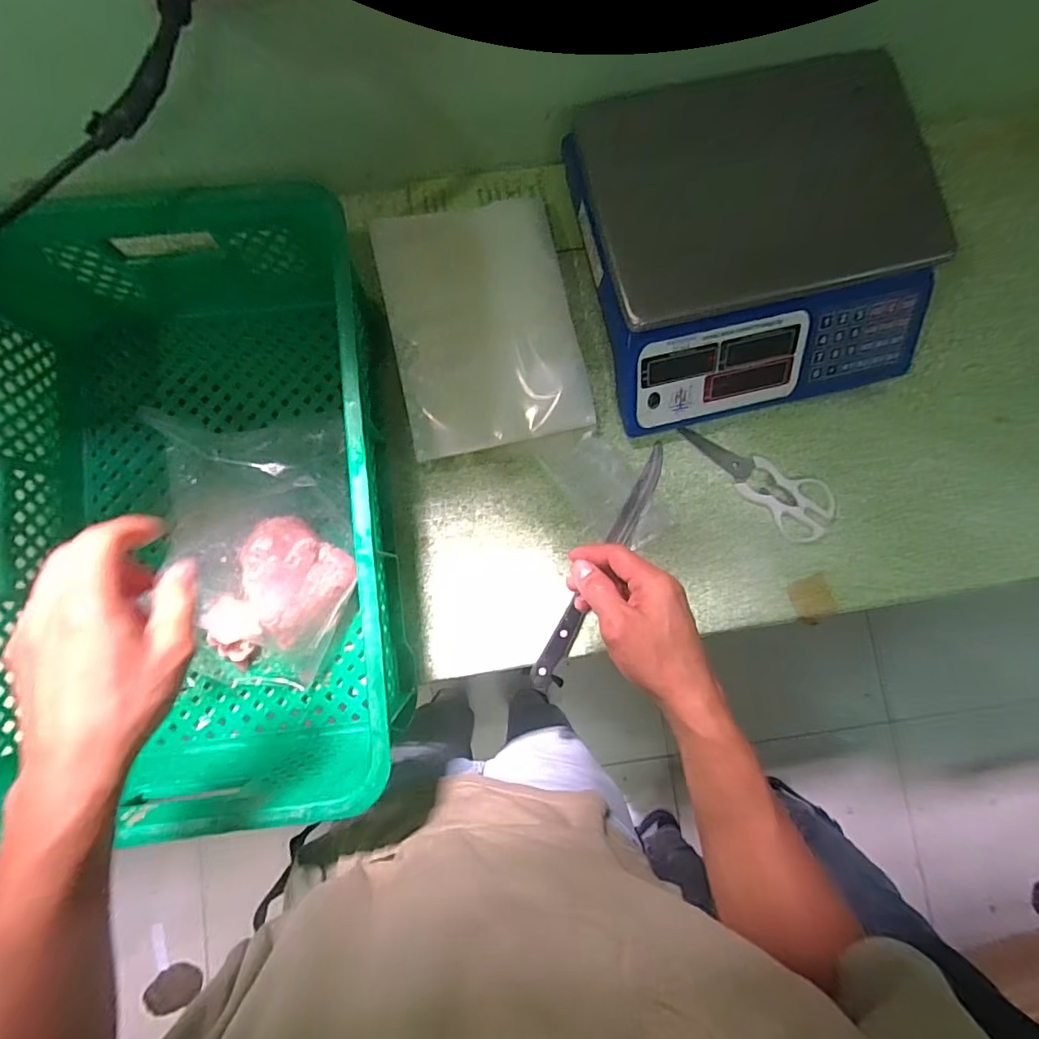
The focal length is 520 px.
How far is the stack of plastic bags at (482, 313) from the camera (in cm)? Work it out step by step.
Edge pixels: (459, 209), (508, 444)
Real size across the view ≈ 27.0 cm
Apparent size = √((508 − 459)² + (444 − 209)²) = 240 px
Distance = focal length × real size / apparent size = 520 × 27.0 / 240 = 58.5 cm
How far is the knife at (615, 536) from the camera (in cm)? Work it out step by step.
Edge pixels: (663, 447), (537, 691)
Real size across the view ≈ 30.2 cm
Apparent size = √((663 − 537)² + (691 − 447)²) = 275 px
Distance = focal length × real size / apparent size = 520 × 30.2 / 275 = 57.1 cm
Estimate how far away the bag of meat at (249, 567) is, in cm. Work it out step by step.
Edge pixels: (301, 418), (302, 690)
Real size across the view ≈ 26.9 cm
Apparent size = √((302 − 301)² + (690 − 418)²) = 272 px
Distance = focal length × real size / apparent size = 520 × 26.9 / 272 = 51.4 cm
